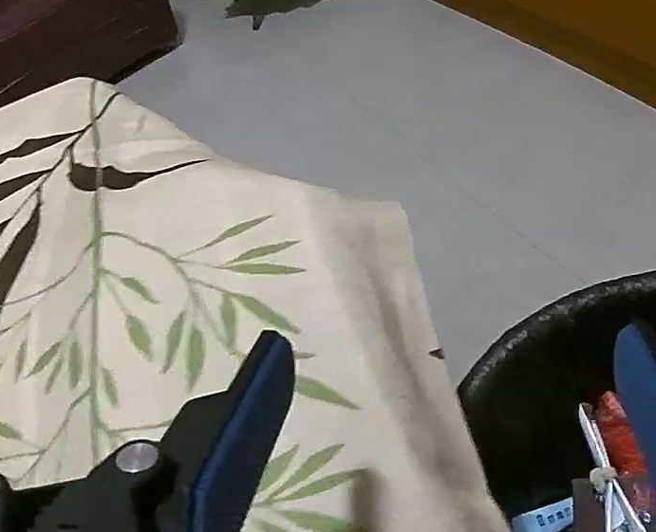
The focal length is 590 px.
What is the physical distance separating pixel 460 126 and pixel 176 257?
43.26 inches

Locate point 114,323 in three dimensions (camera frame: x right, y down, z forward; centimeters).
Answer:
(-8.2, 2.3, 21.3)

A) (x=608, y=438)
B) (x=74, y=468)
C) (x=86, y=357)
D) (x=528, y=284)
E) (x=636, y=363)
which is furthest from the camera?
(x=528, y=284)

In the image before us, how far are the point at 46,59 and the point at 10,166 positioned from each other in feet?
4.589

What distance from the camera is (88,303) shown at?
0.224m

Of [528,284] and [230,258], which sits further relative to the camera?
[528,284]

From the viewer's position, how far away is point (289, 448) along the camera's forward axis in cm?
16.3

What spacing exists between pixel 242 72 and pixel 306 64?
0.623 ft

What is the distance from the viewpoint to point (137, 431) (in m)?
0.179

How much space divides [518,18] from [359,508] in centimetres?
149.8

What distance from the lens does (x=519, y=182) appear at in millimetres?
1070

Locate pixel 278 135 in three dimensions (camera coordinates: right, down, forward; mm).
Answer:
(-120, -301, 1337)

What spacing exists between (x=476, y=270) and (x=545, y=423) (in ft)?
2.111

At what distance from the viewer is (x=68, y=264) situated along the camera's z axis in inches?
9.65

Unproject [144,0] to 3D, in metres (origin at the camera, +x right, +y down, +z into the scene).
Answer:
(-0.605, -0.789, 1.619)

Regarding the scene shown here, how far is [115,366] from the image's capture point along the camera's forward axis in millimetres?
198

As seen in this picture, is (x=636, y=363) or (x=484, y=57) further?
(x=484, y=57)

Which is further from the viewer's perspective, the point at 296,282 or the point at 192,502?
the point at 296,282

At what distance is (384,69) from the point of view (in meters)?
1.445

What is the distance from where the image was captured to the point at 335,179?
1185 millimetres

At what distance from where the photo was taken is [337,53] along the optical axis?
155.9cm

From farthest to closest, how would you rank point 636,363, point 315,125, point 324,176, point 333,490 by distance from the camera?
point 315,125 → point 324,176 → point 333,490 → point 636,363

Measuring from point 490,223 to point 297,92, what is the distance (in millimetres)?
684
